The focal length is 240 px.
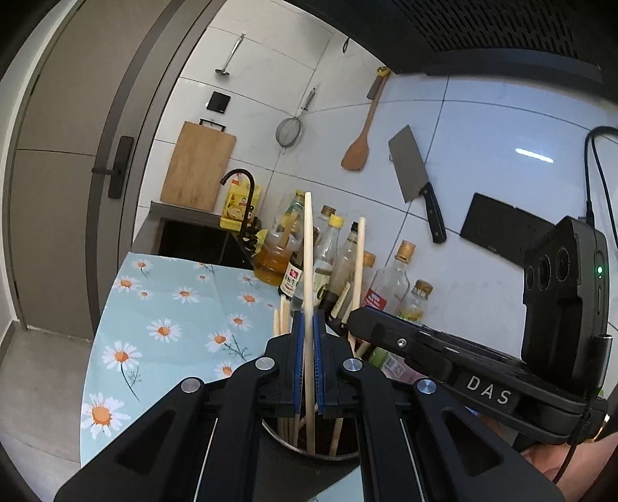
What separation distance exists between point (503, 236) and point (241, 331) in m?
0.496

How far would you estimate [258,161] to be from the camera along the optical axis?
3.416ft

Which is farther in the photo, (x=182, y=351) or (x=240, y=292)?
(x=240, y=292)

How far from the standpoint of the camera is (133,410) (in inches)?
6.94

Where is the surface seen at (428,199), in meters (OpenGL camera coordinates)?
(0.231, 0.115, -0.418)

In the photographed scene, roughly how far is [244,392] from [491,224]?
431 millimetres

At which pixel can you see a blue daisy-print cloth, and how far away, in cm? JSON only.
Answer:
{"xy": [166, 309], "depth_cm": 38.2}

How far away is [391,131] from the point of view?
20.82 inches

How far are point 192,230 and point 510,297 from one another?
1.068m

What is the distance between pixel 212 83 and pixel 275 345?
3.674 feet

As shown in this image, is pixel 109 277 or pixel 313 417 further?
pixel 109 277

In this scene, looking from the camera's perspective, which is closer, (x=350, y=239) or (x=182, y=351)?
(x=182, y=351)

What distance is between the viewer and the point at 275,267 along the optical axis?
0.649 metres

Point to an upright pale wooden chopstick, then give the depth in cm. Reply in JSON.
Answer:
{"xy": [308, 251], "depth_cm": 13.4}

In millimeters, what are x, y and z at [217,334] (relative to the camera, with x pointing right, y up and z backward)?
(-164, -134, -382)

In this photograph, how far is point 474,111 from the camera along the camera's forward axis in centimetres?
33.9

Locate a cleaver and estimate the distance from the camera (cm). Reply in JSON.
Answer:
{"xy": [413, 174], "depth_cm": 45.6}

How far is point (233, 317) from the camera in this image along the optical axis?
17.78 inches

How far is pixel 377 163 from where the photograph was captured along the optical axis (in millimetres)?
566

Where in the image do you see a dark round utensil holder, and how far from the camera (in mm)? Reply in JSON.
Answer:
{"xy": [309, 454], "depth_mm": 94}

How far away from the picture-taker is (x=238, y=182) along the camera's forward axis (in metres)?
1.000
